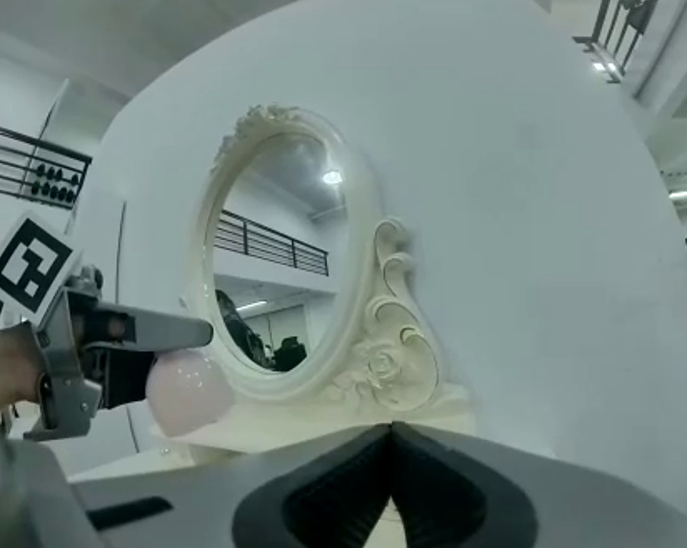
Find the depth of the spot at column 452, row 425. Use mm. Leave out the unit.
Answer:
292
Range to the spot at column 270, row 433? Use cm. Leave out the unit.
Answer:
42.1
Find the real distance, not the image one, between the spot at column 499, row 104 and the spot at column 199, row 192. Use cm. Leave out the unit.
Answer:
75.4
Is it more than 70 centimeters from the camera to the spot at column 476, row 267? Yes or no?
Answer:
no
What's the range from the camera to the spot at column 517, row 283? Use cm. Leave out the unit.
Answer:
32.8
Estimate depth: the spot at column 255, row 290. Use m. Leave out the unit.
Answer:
0.598
